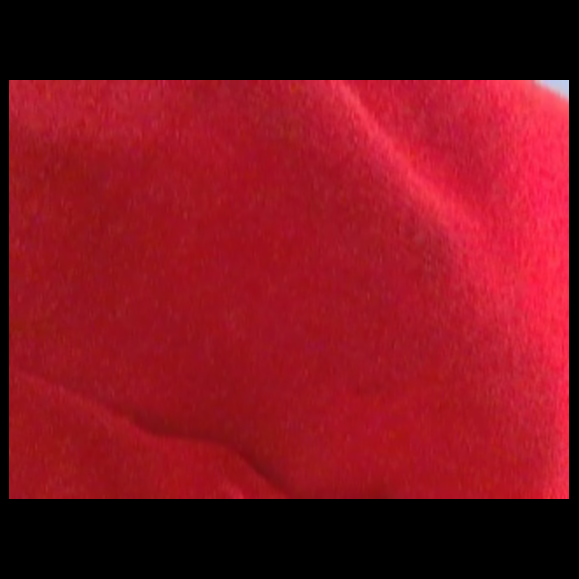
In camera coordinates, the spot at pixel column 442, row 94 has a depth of 8.2 centimetres.
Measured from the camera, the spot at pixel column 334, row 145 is 7.7 centimetres away.
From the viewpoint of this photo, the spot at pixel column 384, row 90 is 8.2 centimetres away.
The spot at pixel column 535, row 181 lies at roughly 8.6 centimetres from the camera.
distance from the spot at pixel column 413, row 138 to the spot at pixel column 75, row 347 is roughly 4.8 centimetres
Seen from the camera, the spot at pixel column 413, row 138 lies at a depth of 8.3 centimetres.
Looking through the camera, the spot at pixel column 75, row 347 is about 8.1 centimetres away.
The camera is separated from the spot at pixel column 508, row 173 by 8.5 centimetres.
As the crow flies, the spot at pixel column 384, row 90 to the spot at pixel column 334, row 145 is 1.1 centimetres.
